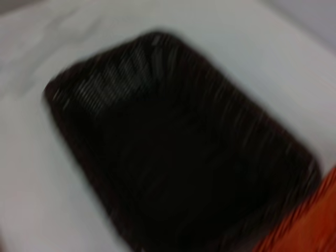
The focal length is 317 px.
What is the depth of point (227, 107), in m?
0.401
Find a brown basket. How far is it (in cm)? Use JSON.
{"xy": [173, 152], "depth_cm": 43.3}
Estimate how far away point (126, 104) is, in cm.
48.4
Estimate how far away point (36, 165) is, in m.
0.436
